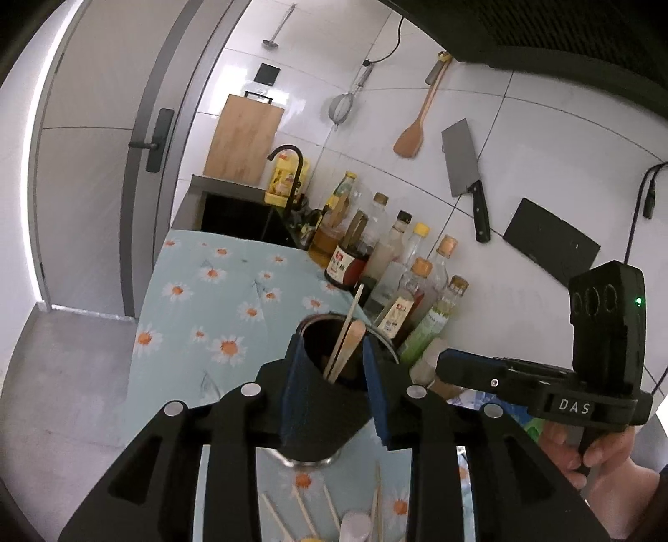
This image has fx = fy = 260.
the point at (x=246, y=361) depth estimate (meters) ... 0.355
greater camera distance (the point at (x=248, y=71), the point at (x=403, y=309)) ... point at (x=248, y=71)
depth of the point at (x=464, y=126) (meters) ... 0.447
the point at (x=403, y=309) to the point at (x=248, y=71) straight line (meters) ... 1.050
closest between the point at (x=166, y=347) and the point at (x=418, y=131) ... point at (x=166, y=347)
